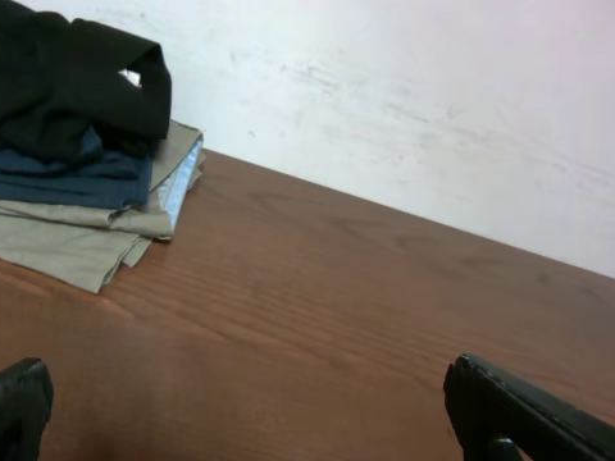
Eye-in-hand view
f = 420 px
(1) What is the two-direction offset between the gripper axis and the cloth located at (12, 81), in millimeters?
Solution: Move 202 mm to the left and 32 mm up.
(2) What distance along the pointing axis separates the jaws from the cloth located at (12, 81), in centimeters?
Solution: Something like 29.7 cm.
